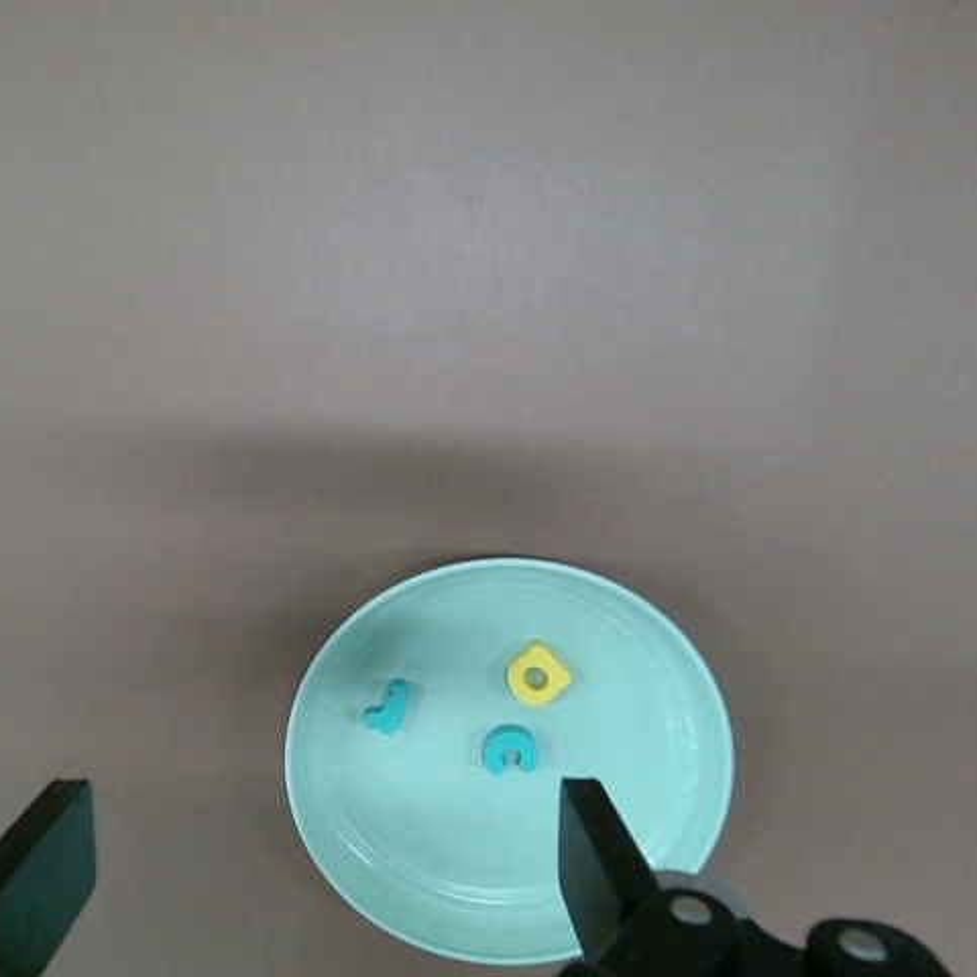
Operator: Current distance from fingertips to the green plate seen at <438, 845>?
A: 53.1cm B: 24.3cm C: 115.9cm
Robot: B
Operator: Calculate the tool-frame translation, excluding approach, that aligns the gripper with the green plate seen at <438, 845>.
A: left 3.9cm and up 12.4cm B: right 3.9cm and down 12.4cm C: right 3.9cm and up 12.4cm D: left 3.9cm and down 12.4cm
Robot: B
